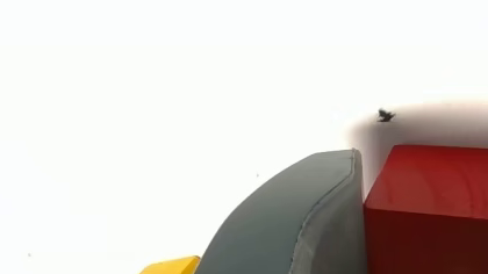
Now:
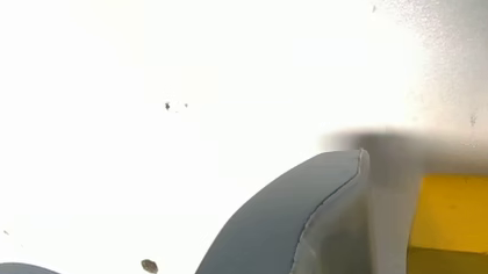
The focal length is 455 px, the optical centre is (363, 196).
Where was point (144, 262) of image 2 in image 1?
out of view
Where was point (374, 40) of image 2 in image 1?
[78, 202]
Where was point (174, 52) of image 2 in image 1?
[17, 229]
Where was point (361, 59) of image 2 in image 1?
[81, 213]
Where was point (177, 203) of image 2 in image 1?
out of view
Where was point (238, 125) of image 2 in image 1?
[63, 258]
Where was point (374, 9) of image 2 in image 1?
[68, 189]
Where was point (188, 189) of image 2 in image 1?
out of view
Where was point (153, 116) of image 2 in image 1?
[31, 262]
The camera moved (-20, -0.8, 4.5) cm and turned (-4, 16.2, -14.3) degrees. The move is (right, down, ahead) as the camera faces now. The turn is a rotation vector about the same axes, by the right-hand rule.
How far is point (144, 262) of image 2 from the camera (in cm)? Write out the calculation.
In image 1: out of view, so can't triangulate
Depth ≈ 21.2 cm
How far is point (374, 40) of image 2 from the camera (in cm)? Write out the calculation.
In image 1: (78, 202)
Lens distortion: small
With the camera's turn undone = (78, 202) rotated by (4, -16.2, 14.3) degrees = (-134, 58)
Parallax in x = -134 - 374 = -508 px
Pixels from centre = -134 - 363 = -497 px
Depth = (focal length × move right - pixels from centre × move ahead) / parallax = (455 × (-20) - (-497) × 4.5) / (-508) = (-9100 - (-2236.5)) / (-508) = -6863.5 / (-508) = 13.5 cm
